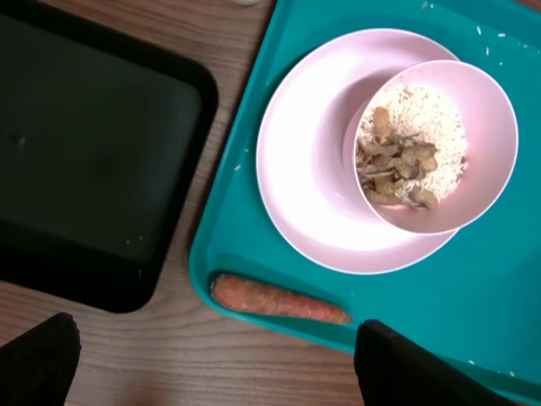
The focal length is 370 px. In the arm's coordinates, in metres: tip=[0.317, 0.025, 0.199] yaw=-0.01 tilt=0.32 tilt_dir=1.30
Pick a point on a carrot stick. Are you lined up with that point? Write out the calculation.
Carrot stick: pixel (241, 294)
Going straight down, the gripper lands at: (196, 208)
Error right in the picture ≈ 0.034 m
Error up in the picture ≈ -0.065 m
Picture right, in the arm's axes = (cos(yaw), sin(yaw)) = (cos(-0.01), sin(-0.01)) = (1.000, -0.010)
Picture up, in the arm's axes = (-sin(yaw), cos(yaw)) = (0.010, 1.000)
Move = error right × picture right + error up × picture up = 0.034 × (1.000, -0.010) + (-0.065) × (0.010, 1.000) = (0.033, -0.065) m
Goal = tip + move = (0.317, 0.025) + (0.033, -0.065) = (0.350, -0.040) m
Distance to move = √(0.033² + (-0.065)²) = 0.073 m
Lined up (within 0.02 m)? 0.073 ≥ 0.02, so no
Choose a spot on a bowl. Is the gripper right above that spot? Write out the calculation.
Bowl: pixel (477, 95)
Going straight down, the gripper lands at: (196, 208)
Error right in the picture ≈ 0.201 m
Error up in the picture ≈ 0.088 m
Picture right, in the arm's axes = (cos(yaw), sin(yaw)) = (cos(-0.01), sin(-0.01)) = (1.000, -0.010)
Picture up, in the arm's axes = (-sin(yaw), cos(yaw)) = (0.010, 1.000)
Move = error right × picture right + error up × picture up = 0.201 × (1.000, -0.010) + 0.088 × (0.010, 1.000) = (0.202, 0.086) m
Goal = tip + move = (0.317, 0.025) + (0.202, 0.086) = (0.519, 0.111) m
Distance to move = √(0.202² + 0.086²) = 0.220 m
Lined up (within 0.02 m)? 0.220 ≥ 0.02, so no
